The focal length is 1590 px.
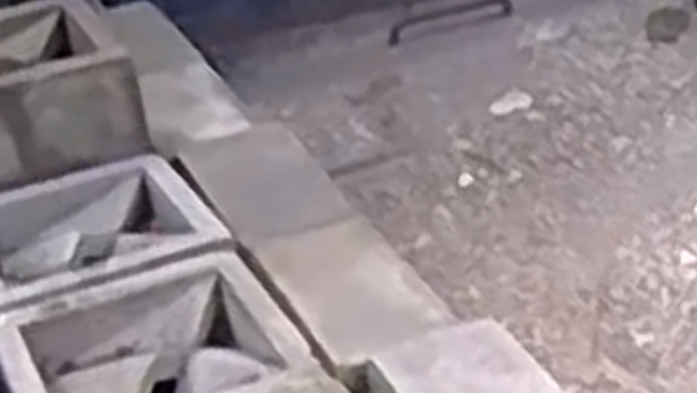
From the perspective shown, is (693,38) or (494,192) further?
(693,38)

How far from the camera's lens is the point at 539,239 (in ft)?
5.18

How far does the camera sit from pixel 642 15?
2016 millimetres

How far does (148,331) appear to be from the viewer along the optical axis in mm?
1199

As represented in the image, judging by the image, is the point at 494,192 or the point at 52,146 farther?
the point at 494,192

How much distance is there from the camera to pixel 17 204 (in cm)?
131.9

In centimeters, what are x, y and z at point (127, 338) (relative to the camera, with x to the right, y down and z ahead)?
(-16.5, 10.5, 119.8)

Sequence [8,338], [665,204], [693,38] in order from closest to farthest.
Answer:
[8,338] → [665,204] → [693,38]

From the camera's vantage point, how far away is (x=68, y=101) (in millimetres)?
1339

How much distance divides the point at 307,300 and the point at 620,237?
1.649 ft

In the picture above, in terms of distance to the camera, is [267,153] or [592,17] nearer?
[267,153]

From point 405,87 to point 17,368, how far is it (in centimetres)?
85.7

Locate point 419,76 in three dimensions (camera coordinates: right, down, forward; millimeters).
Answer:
(86, -145, 1908)

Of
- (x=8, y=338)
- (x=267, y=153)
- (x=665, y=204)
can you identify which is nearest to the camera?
(x=8, y=338)

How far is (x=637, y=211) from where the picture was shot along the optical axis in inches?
63.06

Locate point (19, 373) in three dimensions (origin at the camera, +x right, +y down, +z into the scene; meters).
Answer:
(-0.229, 0.123, 1.125)

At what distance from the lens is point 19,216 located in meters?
1.32

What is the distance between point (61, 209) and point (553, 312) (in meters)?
0.45

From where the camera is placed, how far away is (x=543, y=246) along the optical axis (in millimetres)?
1570

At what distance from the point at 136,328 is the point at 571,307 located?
1.471 feet

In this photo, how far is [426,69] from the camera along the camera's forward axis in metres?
1.92

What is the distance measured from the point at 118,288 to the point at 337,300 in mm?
166

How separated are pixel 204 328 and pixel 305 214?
134 millimetres
